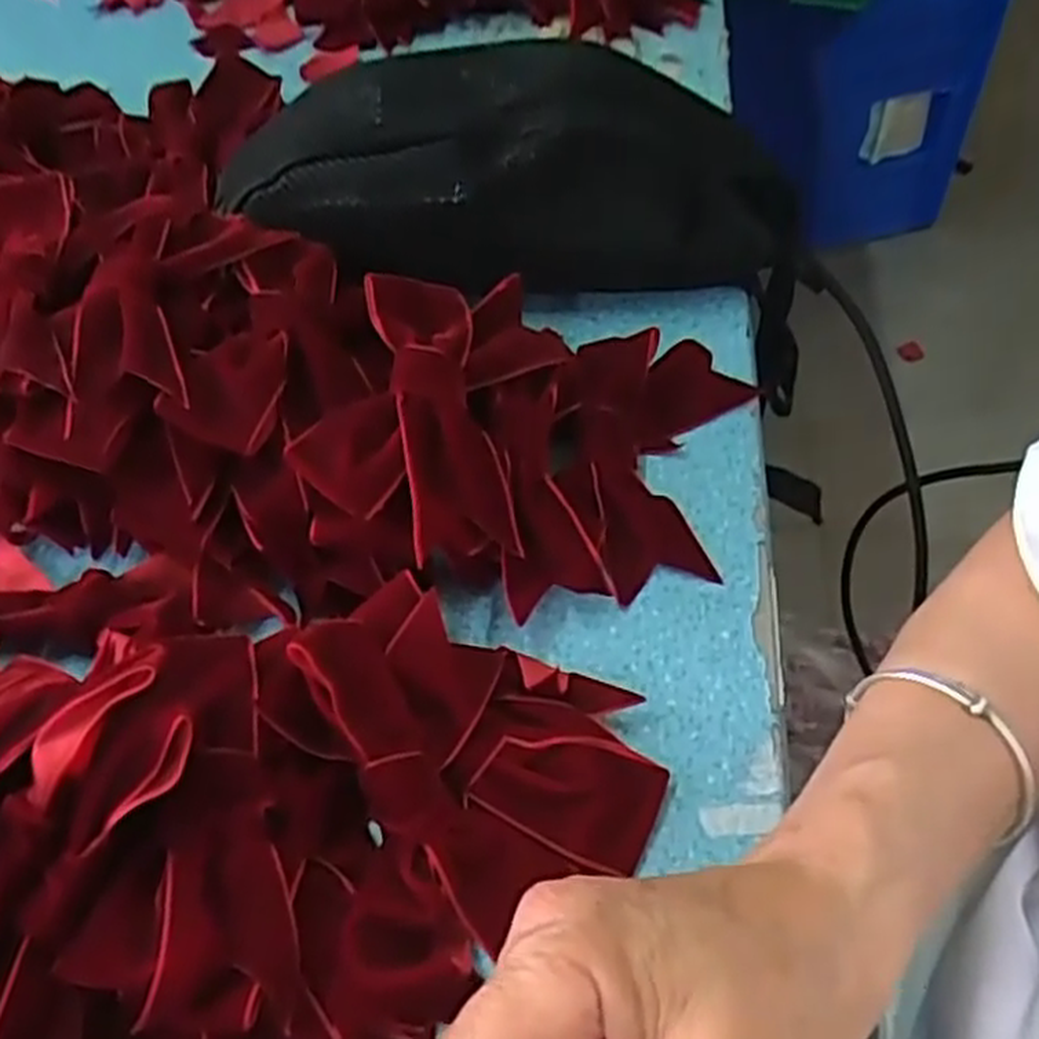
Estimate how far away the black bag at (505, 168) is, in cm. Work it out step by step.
Edges: (215, 197), (792, 186)
Physical size: about 28.7 cm
Apparent size = sqrt((792 - 215)^2 + (197 - 186)^2) = 577 px
Focal length: about 960 px
Depth = focal length * physical size / apparent size = 960 * 28.7 / 577 = 47.8 cm
